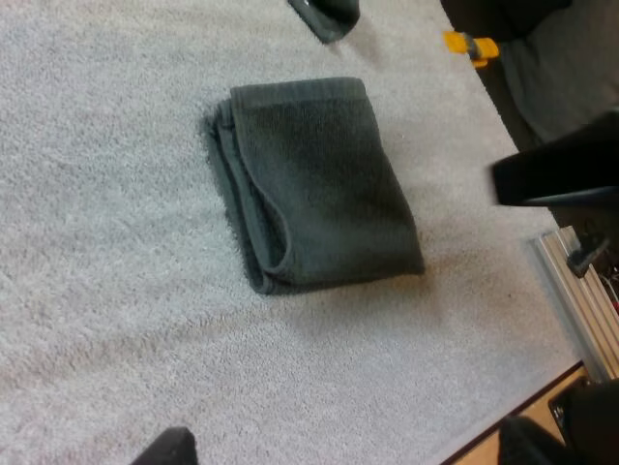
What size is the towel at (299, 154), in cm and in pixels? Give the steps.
Real size ~ 14.6 cm
Opposite edges: (277, 84), (342, 283)
Size in pixels = sqrt((342 - 277)**2 + (283 - 84)**2) = 209 px
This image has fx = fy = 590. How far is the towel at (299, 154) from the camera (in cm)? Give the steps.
Depth = focal length * real size / size in pixels = 590 * 14.6 / 209 = 41.2 cm
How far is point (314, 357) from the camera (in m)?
0.362
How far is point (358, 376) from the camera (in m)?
0.379
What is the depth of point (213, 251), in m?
0.342
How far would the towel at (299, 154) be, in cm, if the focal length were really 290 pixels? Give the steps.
Depth = focal length * real size / size in pixels = 290 * 14.6 / 209 = 20.3 cm
